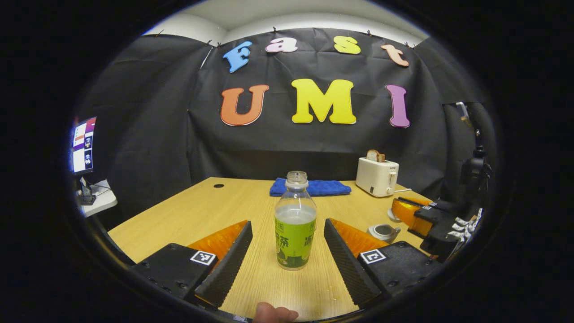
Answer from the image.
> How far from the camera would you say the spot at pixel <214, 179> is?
approx. 27.0 inches
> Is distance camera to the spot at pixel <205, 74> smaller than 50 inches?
yes
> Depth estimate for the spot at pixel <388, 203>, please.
approx. 16.5 inches
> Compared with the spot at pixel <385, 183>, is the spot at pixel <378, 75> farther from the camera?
yes
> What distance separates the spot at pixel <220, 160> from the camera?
approx. 28.9 inches
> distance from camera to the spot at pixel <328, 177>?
approx. 27.9 inches
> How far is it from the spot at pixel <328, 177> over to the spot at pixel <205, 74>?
approx. 44.6 inches
